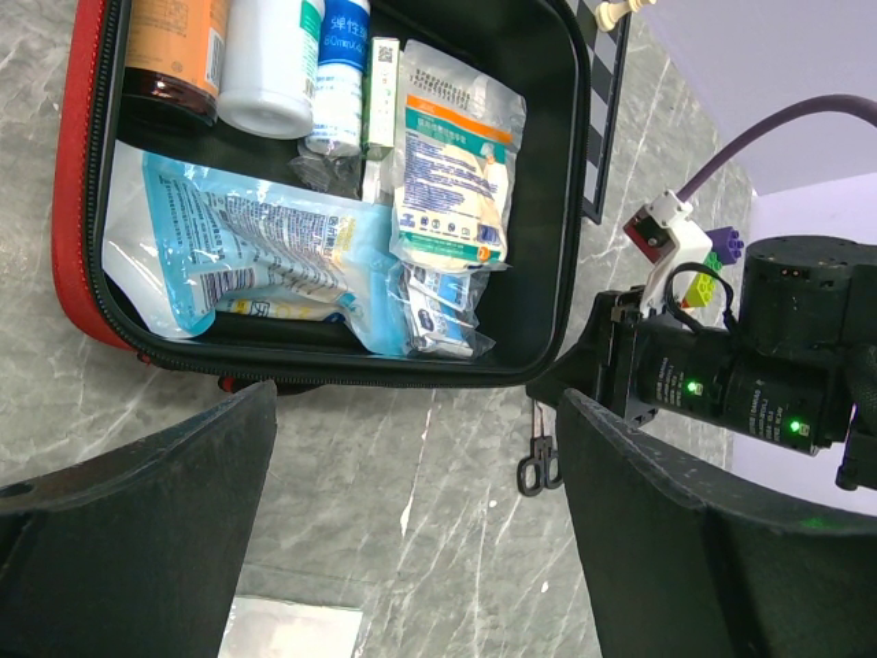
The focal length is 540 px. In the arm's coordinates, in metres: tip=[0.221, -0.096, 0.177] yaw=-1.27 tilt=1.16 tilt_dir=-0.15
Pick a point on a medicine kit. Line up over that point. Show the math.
Medicine kit: pixel (206, 259)
Going straight down, the gripper lands at: (193, 386)
Error right in the picture ≈ -0.013 m (measured parallel to the ground, though from here the point appears right of the landing spot)
Error up in the picture ≈ 0.056 m
Picture right, in the arm's axes = (cos(yaw), sin(yaw)) = (cos(-1.27), sin(-1.27)) = (0.296, -0.955)
Picture up, in the arm's axes = (-sin(yaw), cos(yaw)) = (0.955, 0.296)
Move = error right × picture right + error up × picture up = -0.013 × (0.296, -0.955) + 0.056 × (0.955, 0.296) = (0.050, 0.029) m
Target = tip + move = (0.221, -0.096) + (0.050, 0.029) = (0.271, -0.067) m
Distance to move = √(0.050² + 0.029²) = 0.058 m
Lined up already (within 0.02 m)? 0.058 ≥ 0.02, so no
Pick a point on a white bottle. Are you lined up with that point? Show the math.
White bottle: pixel (272, 44)
Going straight down, the gripper lands at: (193, 386)
Error right in the picture ≈ 0.003 m
Error up in the picture ≈ 0.154 m
Picture right, in the arm's axes = (cos(yaw), sin(yaw)) = (cos(-1.27), sin(-1.27)) = (0.296, -0.955)
Picture up, in the arm's axes = (-sin(yaw), cos(yaw)) = (0.955, 0.296)
Move = error right × picture right + error up × picture up = 0.003 × (0.296, -0.955) + 0.154 × (0.955, 0.296) = (0.148, 0.043) m
Target = tip + move = (0.221, -0.096) + (0.148, 0.043) = (0.369, -0.053) m
Distance to move = √(0.148² + 0.043²) = 0.154 m
Lined up (within 0.02 m)? 0.154 ≥ 0.02, so no
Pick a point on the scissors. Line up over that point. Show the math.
Scissors: pixel (540, 462)
Going straight down, the gripper lands at: (193, 386)
Error right in the picture ≈ 0.287 m
Error up in the picture ≈ -0.064 m
Picture right, in the arm's axes = (cos(yaw), sin(yaw)) = (cos(-1.27), sin(-1.27)) = (0.296, -0.955)
Picture up, in the arm's axes = (-sin(yaw), cos(yaw)) = (0.955, 0.296)
Move = error right × picture right + error up × picture up = 0.287 × (0.296, -0.955) + (-0.064) × (0.955, 0.296) = (0.024, -0.293) m
Target = tip + move = (0.221, -0.096) + (0.024, -0.293) = (0.245, -0.389) m
Distance to move = √(0.024² + (-0.293)²) = 0.294 m
Lined up already (within 0.02 m)? 0.294 ≥ 0.02, so no
